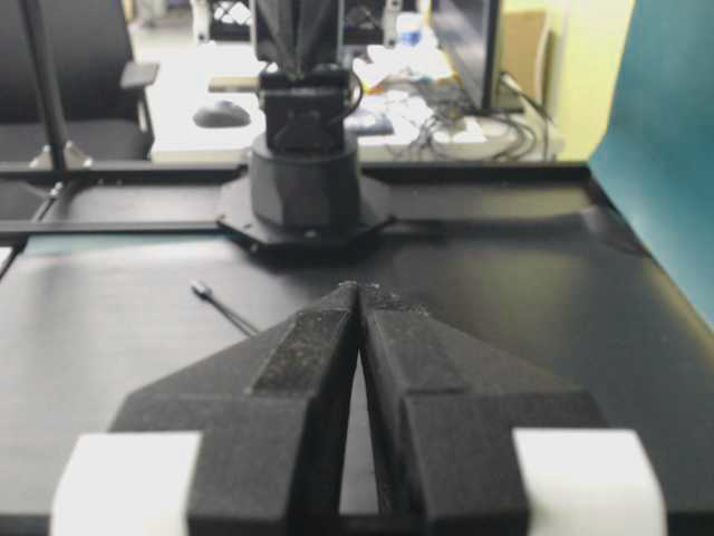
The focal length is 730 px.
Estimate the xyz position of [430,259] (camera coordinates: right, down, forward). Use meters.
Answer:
(0.061, -0.015, 0.574)

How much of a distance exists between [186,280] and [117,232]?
0.336ft

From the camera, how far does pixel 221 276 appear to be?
54.7 cm

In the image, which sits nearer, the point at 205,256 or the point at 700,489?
the point at 700,489

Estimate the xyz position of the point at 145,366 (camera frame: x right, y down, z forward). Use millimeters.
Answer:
(-129, 55, 452)

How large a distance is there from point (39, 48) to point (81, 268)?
0.735 ft

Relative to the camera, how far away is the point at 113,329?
0.487m

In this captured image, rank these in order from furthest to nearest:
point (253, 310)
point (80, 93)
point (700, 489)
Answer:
point (80, 93), point (253, 310), point (700, 489)

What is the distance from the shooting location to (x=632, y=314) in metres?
0.510

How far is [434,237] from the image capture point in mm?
606

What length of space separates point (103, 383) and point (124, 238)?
0.627 ft

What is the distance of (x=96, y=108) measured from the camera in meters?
1.620

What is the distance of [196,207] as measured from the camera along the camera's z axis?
25.58 inches

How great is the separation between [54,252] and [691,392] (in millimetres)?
472

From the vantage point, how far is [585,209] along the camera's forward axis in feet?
2.154

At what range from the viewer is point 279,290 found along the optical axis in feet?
1.741

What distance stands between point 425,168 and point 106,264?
31.4cm

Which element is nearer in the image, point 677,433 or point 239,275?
point 677,433

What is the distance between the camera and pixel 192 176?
27.66 inches

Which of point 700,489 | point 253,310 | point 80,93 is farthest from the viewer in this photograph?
point 80,93

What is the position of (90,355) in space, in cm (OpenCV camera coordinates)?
(-16.7, 4.9, 46.2)

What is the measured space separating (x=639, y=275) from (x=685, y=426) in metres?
0.173

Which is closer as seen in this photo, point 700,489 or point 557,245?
point 700,489
